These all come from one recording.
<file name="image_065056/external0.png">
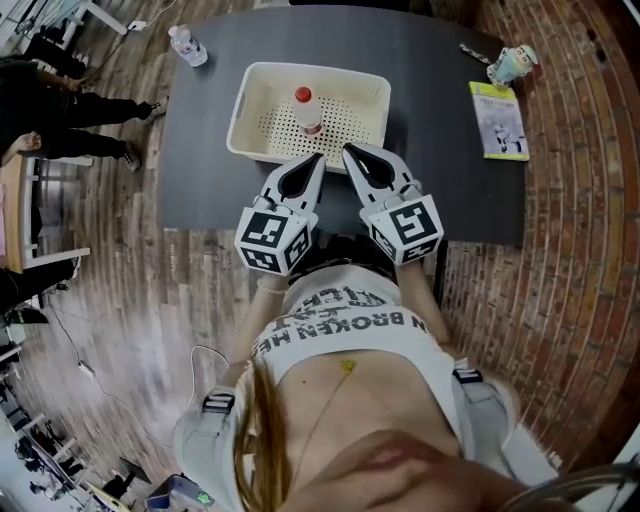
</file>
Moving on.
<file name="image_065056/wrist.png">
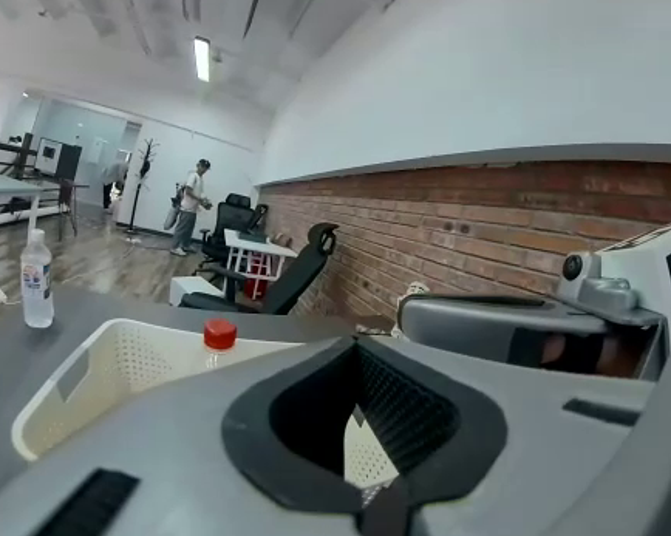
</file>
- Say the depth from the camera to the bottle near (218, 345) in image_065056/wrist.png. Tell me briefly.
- The depth is 22 centimeters.
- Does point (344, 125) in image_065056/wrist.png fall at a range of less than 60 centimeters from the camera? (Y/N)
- N
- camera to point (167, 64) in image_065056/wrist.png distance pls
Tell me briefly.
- About 296 centimeters from the camera.
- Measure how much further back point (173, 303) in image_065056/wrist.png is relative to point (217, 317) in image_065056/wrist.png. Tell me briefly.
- Roughly 131 centimeters farther from the camera.
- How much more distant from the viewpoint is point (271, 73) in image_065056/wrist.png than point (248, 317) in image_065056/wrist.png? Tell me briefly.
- Something like 210 centimeters.
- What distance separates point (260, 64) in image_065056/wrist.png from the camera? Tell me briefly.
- Around 264 centimeters.
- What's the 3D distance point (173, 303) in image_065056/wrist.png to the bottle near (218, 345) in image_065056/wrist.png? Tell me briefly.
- The distance is about 226 centimeters.
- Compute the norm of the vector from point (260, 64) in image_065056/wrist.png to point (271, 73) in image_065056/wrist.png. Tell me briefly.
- I'd say 24 centimeters.
